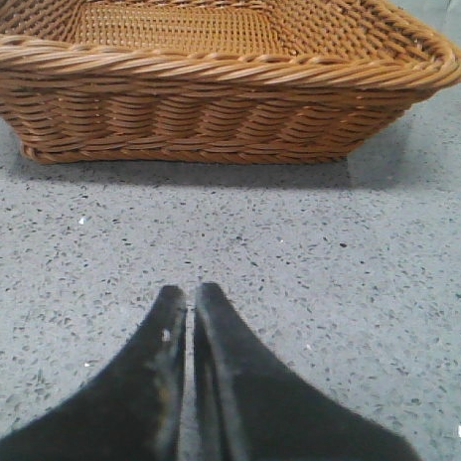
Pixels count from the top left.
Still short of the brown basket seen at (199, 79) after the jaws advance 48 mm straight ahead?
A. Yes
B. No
A.
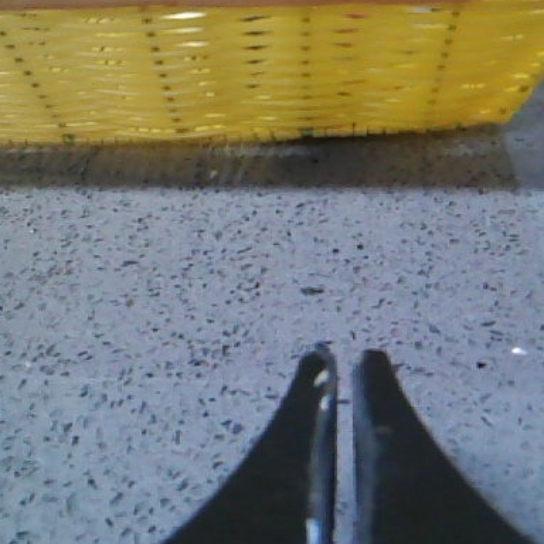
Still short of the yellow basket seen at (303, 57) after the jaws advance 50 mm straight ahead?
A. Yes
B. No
A.
